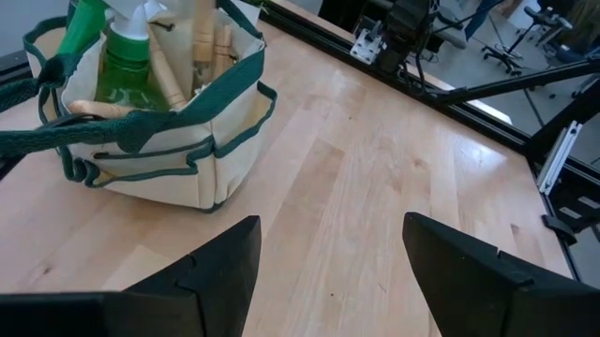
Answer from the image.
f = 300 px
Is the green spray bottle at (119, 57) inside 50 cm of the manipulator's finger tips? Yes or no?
yes
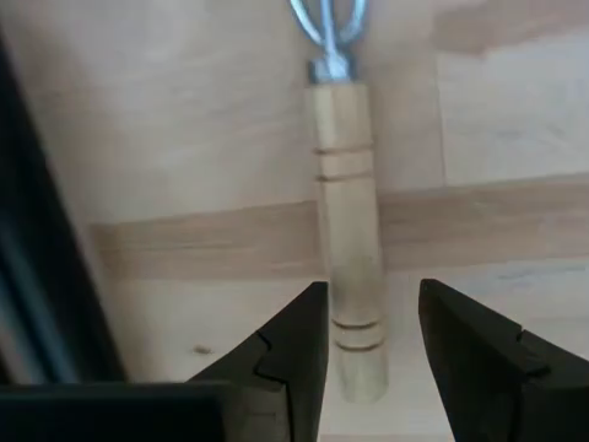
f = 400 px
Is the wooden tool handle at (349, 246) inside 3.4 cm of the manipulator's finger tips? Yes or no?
yes
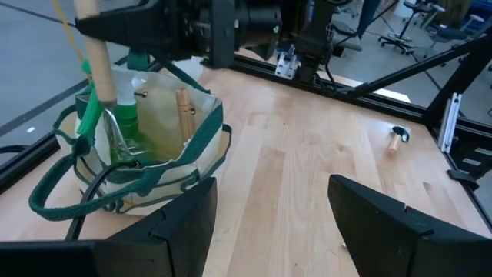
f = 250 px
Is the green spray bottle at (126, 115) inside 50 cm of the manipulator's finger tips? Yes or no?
yes
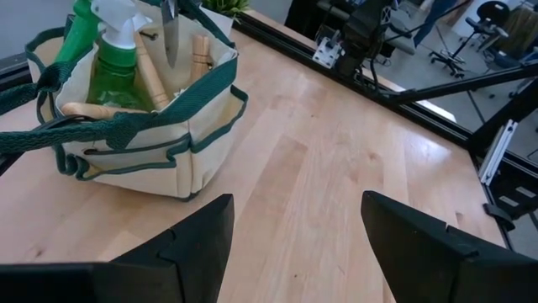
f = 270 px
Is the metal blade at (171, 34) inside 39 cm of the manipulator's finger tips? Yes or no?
yes
